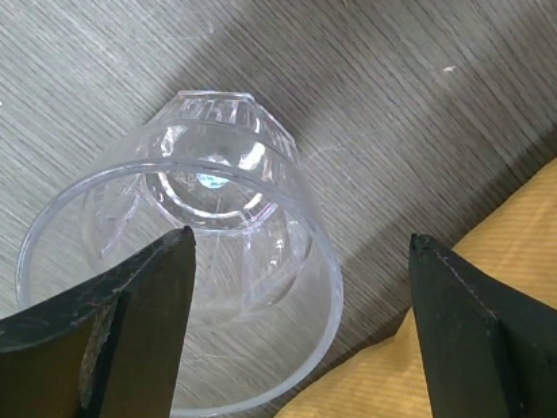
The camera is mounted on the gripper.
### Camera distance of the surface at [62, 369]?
72 millimeters

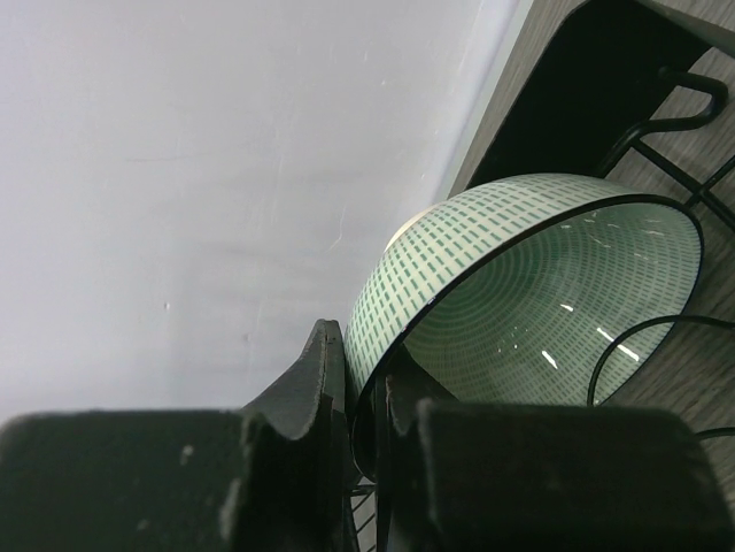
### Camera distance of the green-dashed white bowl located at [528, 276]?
166 millimeters

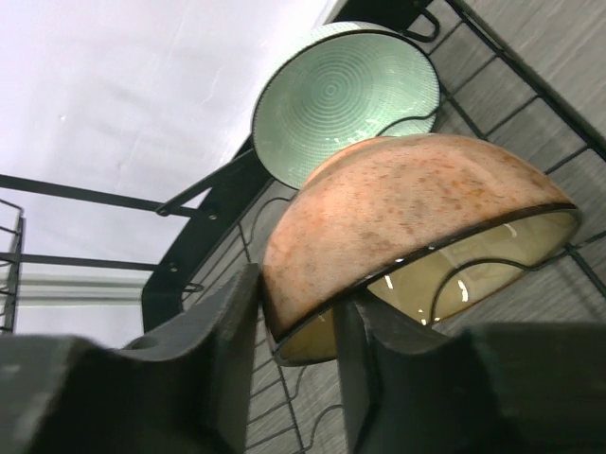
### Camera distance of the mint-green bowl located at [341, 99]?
227 millimeters

